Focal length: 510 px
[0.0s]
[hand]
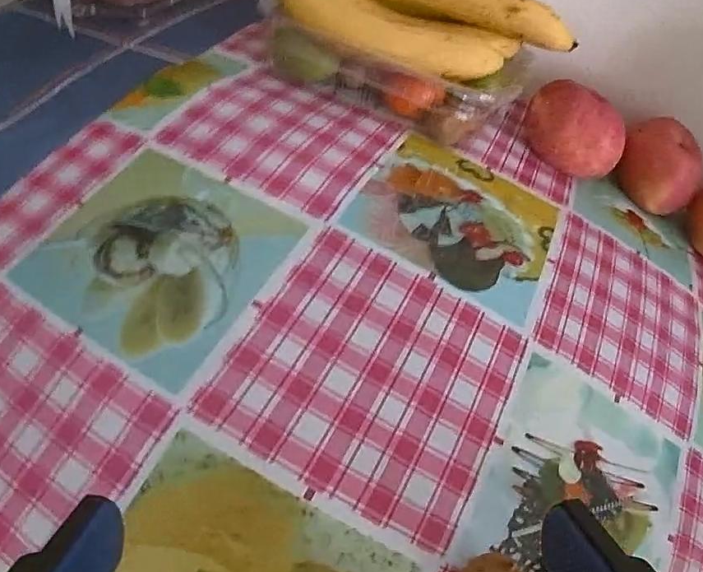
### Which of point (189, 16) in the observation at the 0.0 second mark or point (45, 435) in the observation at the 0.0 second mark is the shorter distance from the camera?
point (45, 435) in the observation at the 0.0 second mark

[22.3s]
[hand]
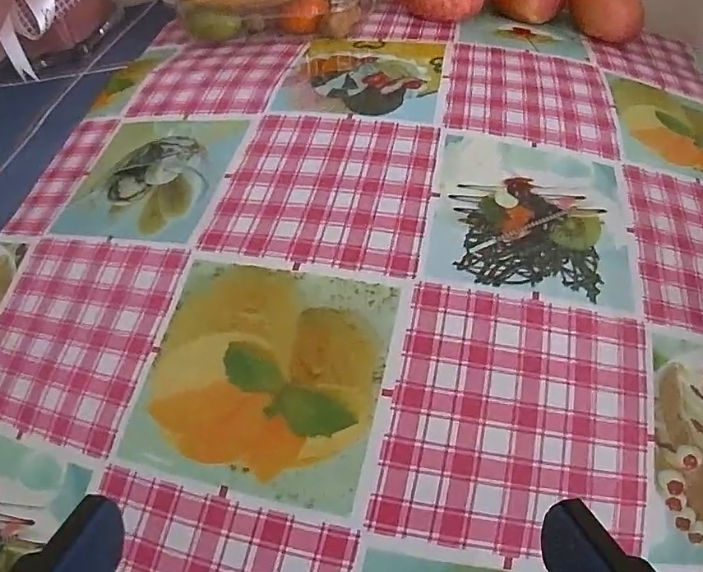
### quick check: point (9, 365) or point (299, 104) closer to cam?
point (9, 365)

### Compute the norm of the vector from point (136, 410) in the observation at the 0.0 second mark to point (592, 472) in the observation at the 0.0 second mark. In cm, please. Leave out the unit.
21.4

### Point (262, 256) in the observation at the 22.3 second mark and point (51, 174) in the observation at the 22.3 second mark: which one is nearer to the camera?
point (262, 256) in the observation at the 22.3 second mark

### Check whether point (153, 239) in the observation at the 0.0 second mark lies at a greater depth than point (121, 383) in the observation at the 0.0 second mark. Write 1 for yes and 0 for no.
1

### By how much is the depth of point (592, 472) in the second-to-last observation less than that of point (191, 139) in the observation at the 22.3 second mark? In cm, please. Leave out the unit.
11.9

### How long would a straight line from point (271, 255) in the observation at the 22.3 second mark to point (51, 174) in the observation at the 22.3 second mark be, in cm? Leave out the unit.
21.5

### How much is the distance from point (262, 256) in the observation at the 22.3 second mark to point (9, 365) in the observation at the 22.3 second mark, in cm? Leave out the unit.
16.3

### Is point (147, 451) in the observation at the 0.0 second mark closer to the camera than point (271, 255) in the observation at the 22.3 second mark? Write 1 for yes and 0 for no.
1

